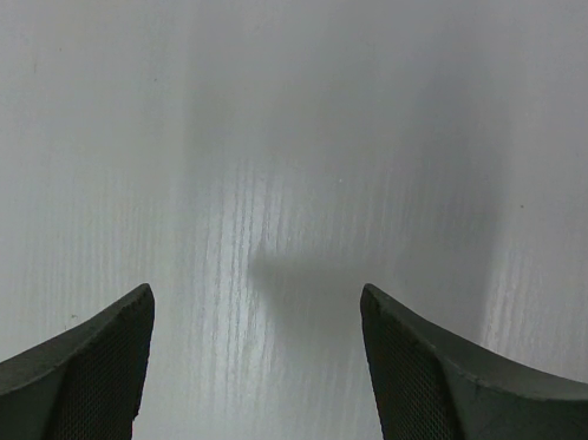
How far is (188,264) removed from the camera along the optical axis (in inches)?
7.65

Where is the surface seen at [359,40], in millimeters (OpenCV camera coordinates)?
(24, -67, 175)

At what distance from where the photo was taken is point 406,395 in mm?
103

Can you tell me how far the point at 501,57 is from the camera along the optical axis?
163 mm

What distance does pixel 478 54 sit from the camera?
165 mm

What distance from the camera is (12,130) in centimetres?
21.7

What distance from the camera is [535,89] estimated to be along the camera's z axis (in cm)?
16.0

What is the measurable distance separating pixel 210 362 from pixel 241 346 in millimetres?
16

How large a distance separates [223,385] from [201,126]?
10.9 centimetres

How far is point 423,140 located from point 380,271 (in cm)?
5.0

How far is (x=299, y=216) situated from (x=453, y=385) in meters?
0.110

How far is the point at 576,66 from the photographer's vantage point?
0.516ft

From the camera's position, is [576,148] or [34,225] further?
[34,225]

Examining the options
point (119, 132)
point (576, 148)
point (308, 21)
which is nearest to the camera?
point (576, 148)

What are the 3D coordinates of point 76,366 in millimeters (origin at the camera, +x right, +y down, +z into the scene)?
(-41, 28, 83)

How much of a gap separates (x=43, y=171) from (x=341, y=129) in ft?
0.469

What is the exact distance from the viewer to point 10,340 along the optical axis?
0.220 meters

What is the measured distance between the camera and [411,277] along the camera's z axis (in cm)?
17.1

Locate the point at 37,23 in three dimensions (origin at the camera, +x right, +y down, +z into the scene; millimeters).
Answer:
(-122, -94, 213)

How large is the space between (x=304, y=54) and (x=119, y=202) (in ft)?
0.333

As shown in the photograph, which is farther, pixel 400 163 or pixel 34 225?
pixel 34 225

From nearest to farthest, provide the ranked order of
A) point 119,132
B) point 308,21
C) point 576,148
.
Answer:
1. point 576,148
2. point 308,21
3. point 119,132
